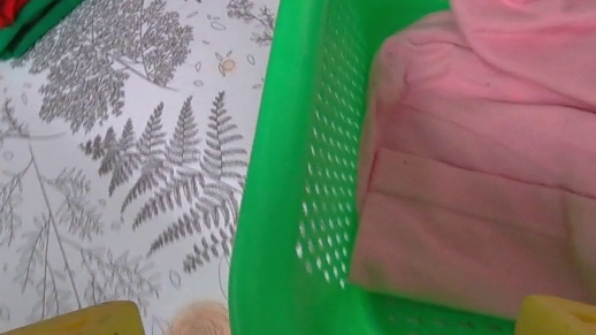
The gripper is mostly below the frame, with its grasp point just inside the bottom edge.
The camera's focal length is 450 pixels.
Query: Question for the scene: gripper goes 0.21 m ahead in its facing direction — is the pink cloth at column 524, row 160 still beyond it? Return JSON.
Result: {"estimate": false}
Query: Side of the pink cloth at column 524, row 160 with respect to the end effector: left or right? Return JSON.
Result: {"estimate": "right"}
